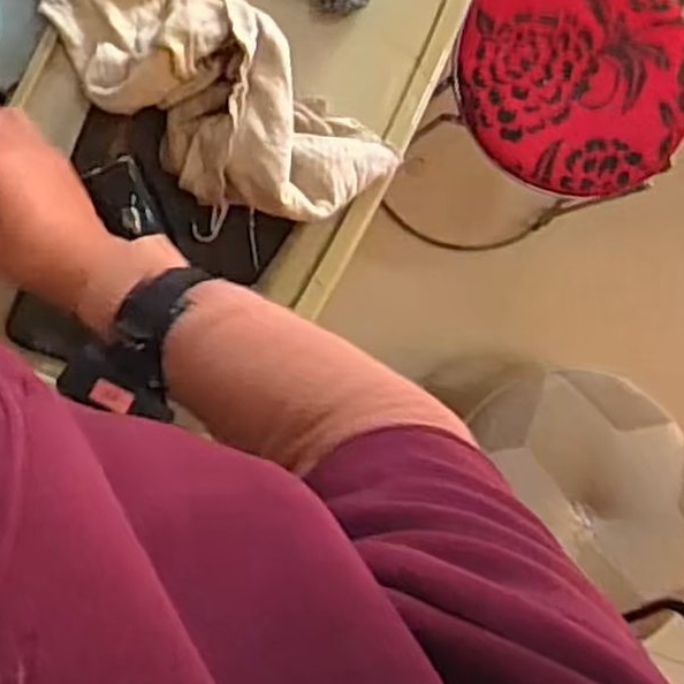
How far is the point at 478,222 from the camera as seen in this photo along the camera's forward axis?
55.17 inches

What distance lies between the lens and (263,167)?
65.0cm

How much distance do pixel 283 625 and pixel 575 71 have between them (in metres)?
0.87

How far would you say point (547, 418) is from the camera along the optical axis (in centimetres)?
110.1

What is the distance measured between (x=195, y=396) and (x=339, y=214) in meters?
0.26

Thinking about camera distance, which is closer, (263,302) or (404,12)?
(263,302)

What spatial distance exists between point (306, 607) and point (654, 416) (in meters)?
0.92

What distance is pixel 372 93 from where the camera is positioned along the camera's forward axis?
2.420ft

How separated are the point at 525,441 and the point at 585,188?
0.997 feet

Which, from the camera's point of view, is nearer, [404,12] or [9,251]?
[9,251]

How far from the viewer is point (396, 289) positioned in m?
1.35

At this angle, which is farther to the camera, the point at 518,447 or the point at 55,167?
the point at 518,447

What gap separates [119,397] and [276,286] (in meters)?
0.23

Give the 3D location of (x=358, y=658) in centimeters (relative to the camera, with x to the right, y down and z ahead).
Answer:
(0.4, 7.3, 22.7)

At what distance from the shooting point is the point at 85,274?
539 mm

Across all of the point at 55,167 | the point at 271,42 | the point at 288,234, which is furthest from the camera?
the point at 288,234

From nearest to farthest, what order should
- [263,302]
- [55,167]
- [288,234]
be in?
[263,302]
[55,167]
[288,234]

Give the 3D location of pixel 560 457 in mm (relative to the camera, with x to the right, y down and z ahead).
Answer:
(252, 130, 1104)

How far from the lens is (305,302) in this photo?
2.375 feet

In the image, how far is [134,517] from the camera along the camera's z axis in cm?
27.4

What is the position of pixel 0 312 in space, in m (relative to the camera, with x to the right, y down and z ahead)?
(-0.256, -0.023, 0.680)

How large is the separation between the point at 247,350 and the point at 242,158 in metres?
0.21

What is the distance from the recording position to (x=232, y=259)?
0.71 meters
